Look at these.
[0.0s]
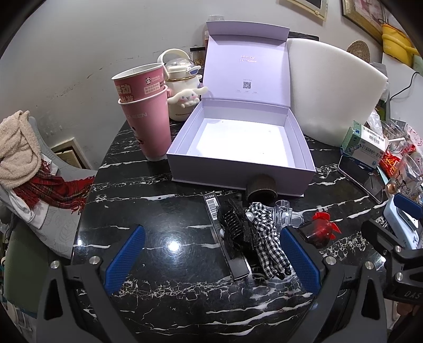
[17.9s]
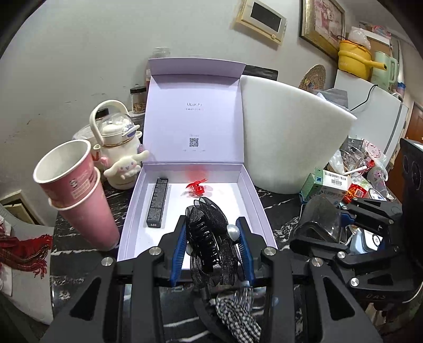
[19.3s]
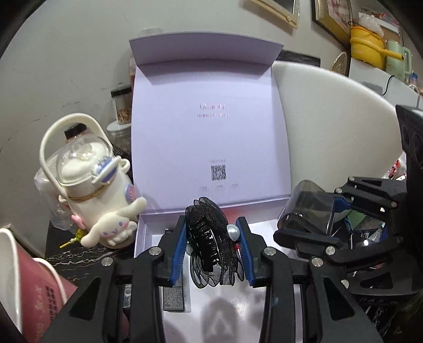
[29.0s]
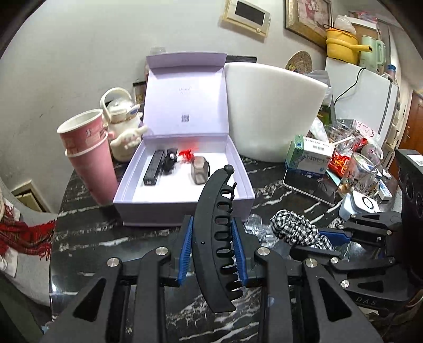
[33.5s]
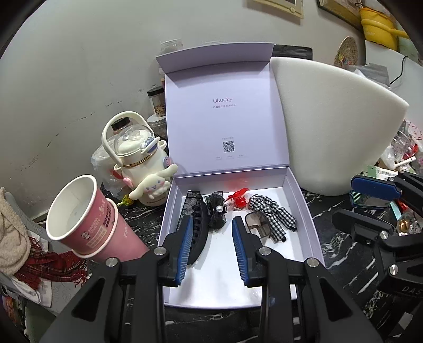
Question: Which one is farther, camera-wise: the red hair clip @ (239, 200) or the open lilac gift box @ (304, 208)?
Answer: red hair clip

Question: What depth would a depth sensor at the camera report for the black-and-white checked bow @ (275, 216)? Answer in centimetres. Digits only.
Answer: 24.7

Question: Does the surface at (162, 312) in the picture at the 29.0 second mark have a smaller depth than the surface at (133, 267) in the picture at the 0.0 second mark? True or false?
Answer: true

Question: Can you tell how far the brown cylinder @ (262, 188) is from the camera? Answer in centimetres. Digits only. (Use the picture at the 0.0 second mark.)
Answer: 20.5

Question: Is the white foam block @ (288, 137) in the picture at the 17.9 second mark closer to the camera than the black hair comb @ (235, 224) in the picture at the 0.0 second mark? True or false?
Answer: false

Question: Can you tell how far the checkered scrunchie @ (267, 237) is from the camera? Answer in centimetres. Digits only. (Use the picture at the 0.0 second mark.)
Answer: 15.1

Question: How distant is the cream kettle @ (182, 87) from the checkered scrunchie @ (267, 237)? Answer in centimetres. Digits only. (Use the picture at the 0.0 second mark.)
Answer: 34.5

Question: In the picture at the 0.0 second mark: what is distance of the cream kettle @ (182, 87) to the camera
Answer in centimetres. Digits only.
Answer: 32.7

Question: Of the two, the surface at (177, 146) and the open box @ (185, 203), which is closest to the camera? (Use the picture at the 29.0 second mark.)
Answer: open box @ (185, 203)

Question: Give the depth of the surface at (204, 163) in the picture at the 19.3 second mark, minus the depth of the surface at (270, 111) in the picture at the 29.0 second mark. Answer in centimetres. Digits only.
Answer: -13.7

